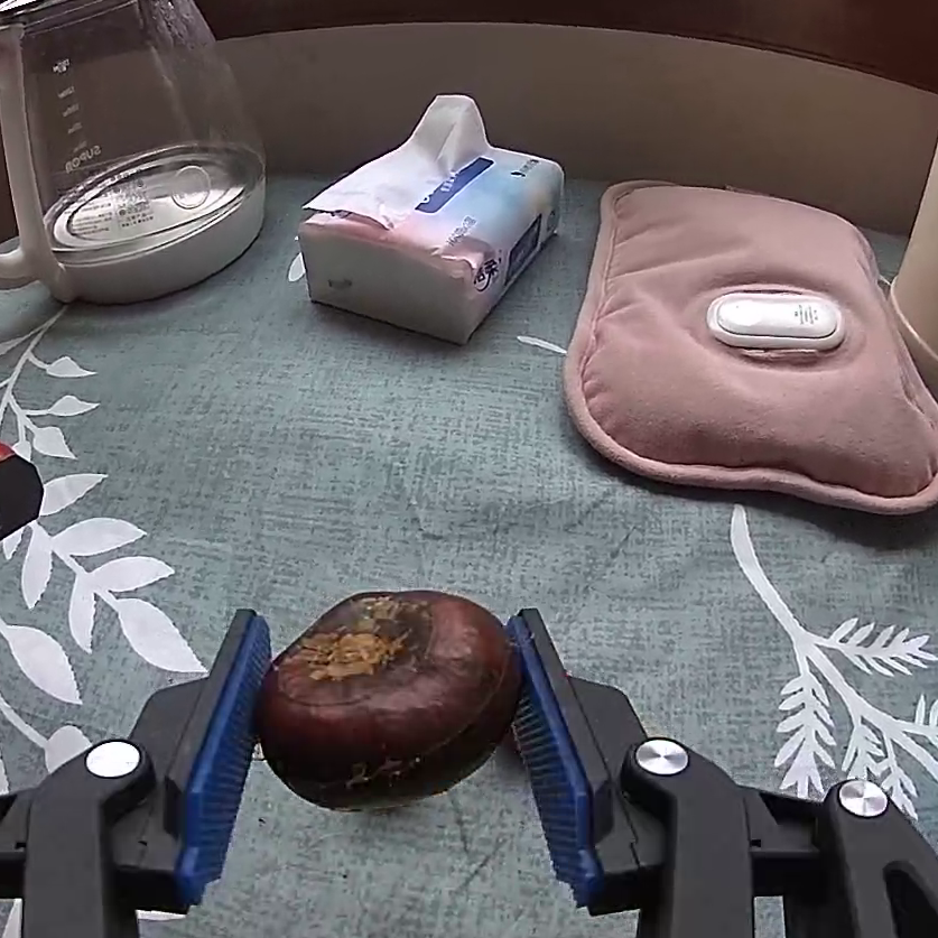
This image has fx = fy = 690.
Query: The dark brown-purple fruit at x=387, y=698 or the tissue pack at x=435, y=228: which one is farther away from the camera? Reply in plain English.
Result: Between the tissue pack at x=435, y=228 and the dark brown-purple fruit at x=387, y=698, the one that lies farther from the camera is the tissue pack.
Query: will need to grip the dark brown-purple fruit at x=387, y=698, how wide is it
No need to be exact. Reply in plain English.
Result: The breadth of the dark brown-purple fruit at x=387, y=698 is about 4 centimeters.
